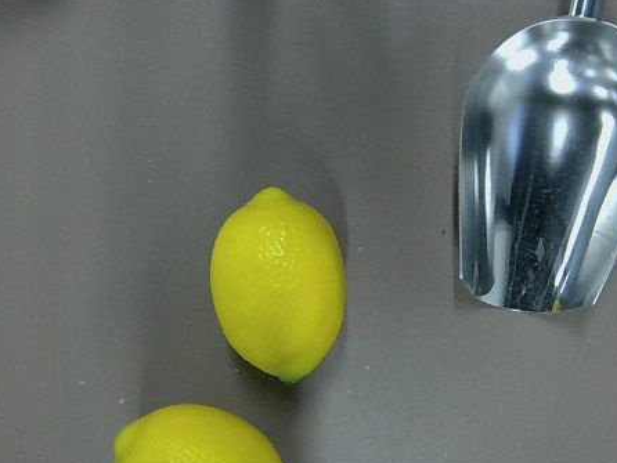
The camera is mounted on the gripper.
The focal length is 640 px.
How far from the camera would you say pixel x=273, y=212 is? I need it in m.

Maybe 0.298 m.

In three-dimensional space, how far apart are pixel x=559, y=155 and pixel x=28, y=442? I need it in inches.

Close to 12.7 in.

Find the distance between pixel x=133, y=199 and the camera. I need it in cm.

35.9 cm or so.

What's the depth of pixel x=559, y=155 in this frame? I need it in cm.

Somewhere near 31.1 cm.

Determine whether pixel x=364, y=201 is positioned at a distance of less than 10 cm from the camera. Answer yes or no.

no

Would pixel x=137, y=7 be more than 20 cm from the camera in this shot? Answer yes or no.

yes

